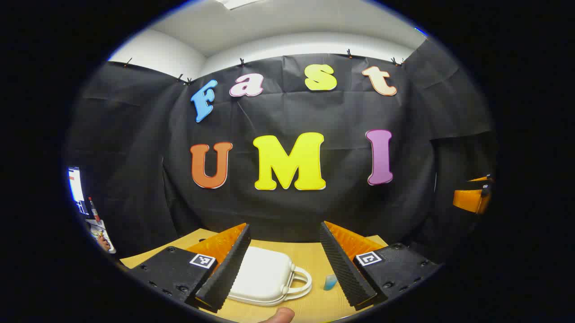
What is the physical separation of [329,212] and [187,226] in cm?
89.9

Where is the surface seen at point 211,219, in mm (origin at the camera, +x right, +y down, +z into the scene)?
(-434, 367, 686)

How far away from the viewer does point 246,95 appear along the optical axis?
69.4 cm

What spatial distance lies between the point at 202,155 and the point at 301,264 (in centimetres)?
79.4

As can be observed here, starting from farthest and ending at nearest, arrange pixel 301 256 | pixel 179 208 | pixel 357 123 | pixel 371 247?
pixel 179 208 → pixel 357 123 → pixel 301 256 → pixel 371 247

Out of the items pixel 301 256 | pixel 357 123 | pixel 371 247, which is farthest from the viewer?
pixel 357 123

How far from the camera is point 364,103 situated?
59.3 centimetres

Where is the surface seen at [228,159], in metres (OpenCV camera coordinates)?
(-0.294, -0.025, 0.683)

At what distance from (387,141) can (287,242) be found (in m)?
0.771

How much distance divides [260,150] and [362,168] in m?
0.485

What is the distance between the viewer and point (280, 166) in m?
0.647

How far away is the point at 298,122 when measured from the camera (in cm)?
64.8

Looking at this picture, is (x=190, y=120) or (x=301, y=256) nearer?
(x=301, y=256)

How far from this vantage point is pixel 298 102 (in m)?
0.660

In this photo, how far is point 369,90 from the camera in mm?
582

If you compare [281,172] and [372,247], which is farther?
[281,172]

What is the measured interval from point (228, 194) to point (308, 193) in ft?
1.319

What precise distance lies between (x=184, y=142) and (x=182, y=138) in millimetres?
43

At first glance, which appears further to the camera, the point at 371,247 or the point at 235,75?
the point at 235,75

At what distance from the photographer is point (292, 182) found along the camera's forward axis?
64.2 centimetres

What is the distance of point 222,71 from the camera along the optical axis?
738 mm

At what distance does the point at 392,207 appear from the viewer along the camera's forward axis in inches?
22.54

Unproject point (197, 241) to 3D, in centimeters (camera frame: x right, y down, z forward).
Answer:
(-48.3, 48.1, 54.6)
